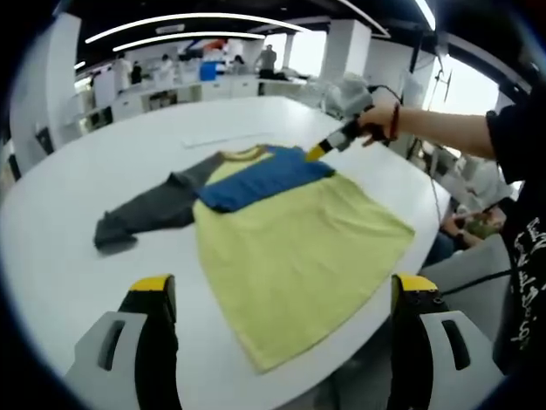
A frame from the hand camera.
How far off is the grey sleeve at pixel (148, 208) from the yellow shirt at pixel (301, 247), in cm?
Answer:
Estimated: 27.6 centimetres.
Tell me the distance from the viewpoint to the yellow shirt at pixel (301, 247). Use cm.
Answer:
Around 26.9 centimetres.
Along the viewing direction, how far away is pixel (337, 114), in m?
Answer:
About 3.008 metres from the camera.
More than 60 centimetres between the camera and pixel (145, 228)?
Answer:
no
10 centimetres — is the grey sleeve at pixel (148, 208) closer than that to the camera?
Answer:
no
